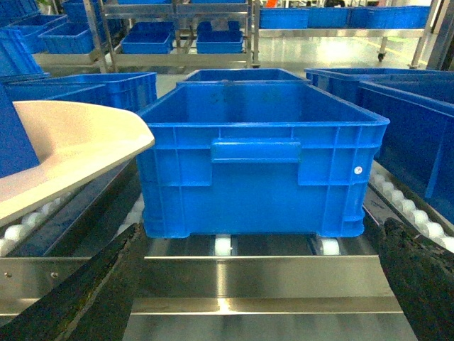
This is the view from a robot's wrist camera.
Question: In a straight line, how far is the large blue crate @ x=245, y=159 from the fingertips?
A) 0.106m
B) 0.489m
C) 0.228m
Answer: C) 0.228m

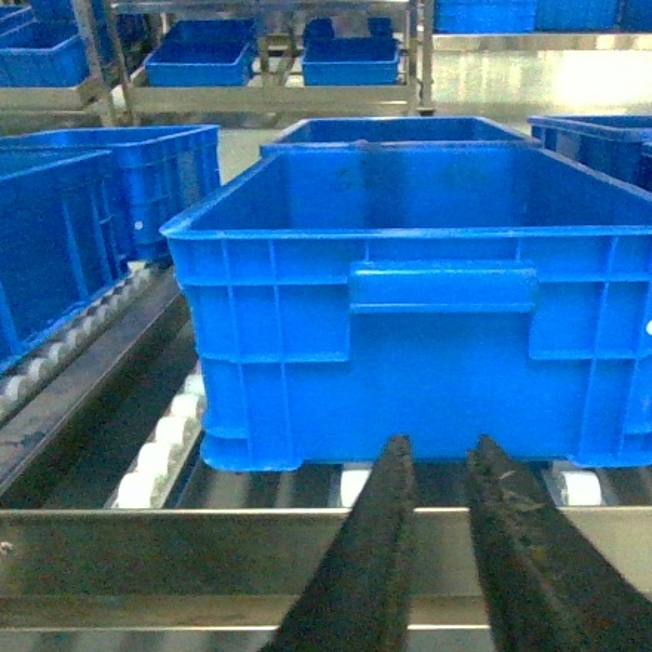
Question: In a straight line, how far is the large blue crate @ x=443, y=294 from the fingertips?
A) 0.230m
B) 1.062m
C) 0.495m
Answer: A) 0.230m

